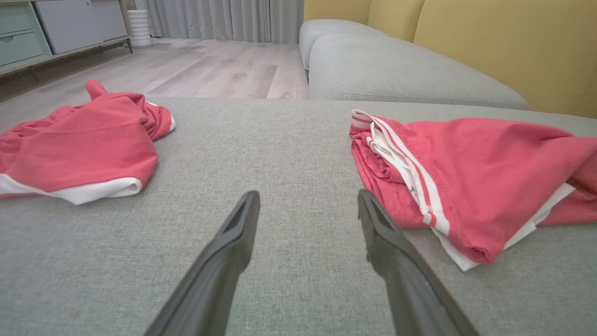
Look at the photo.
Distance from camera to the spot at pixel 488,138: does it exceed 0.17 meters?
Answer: Yes
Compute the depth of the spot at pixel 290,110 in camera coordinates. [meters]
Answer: Somewhere near 0.361 meters.
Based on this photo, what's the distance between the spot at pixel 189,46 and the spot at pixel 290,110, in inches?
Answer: Close to 120.3 inches.
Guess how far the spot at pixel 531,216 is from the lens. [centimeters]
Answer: Depth: 16.8 centimeters.
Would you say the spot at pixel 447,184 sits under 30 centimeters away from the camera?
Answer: Yes
